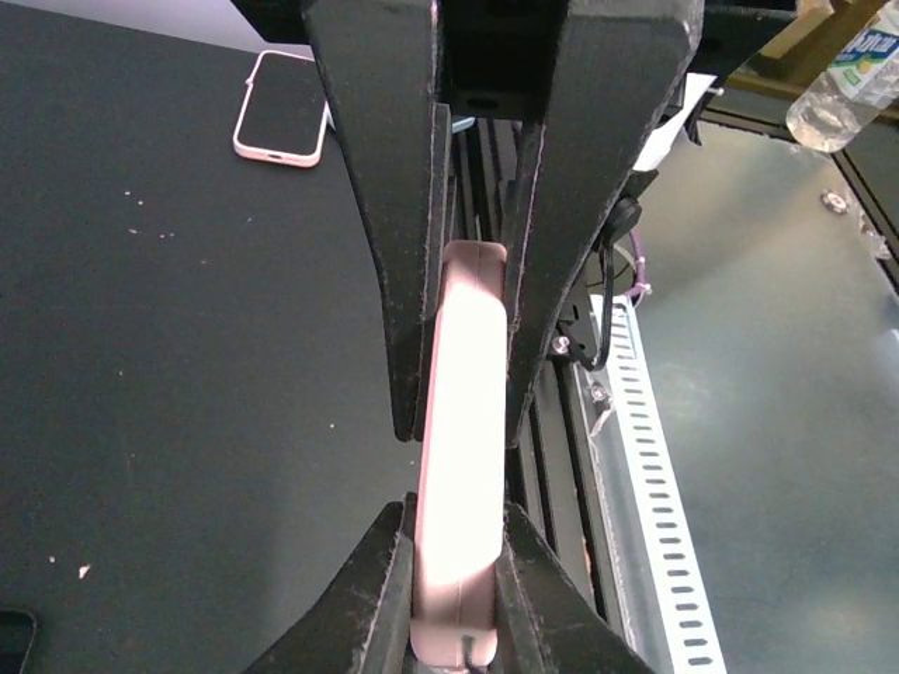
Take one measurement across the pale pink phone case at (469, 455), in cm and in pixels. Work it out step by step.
Real span ~ 1.2 cm
Endpoints: (424, 453), (504, 457)
Span in pixels = sqrt((504 - 424)**2 + (457 - 453)**2) = 80 px
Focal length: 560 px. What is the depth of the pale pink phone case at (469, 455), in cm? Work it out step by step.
Depth = focal length * real span / span in pixels = 560 * 1.2 / 80 = 8.4 cm
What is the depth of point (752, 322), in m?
0.552
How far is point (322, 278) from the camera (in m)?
0.443
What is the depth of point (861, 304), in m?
0.616
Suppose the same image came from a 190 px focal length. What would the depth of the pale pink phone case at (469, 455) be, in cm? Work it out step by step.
Depth = focal length * real span / span in pixels = 190 * 1.2 / 80 = 2.9 cm
